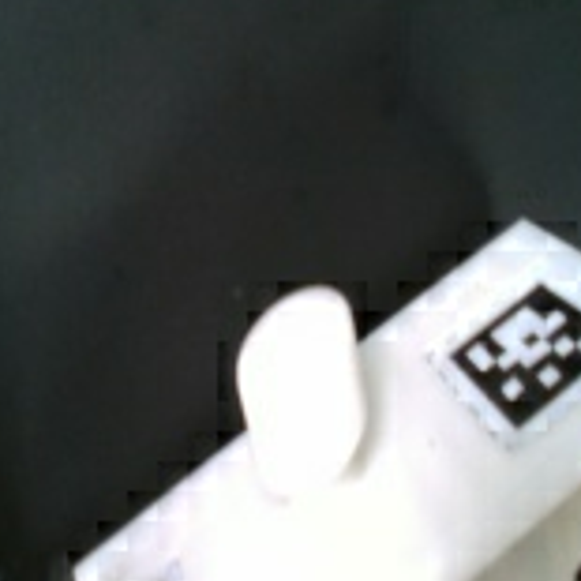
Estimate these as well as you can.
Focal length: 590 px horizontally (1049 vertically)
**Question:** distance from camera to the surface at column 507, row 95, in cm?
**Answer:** about 13.0 centimeters

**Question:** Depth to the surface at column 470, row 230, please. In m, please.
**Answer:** about 0.132 meters

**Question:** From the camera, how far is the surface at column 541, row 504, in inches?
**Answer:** about 3.5 inches

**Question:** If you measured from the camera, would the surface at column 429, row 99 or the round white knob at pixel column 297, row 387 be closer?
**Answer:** the round white knob at pixel column 297, row 387

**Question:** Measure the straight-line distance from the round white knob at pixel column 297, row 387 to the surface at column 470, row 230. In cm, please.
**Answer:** about 5.7 centimeters

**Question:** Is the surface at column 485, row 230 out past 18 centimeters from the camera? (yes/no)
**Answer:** no

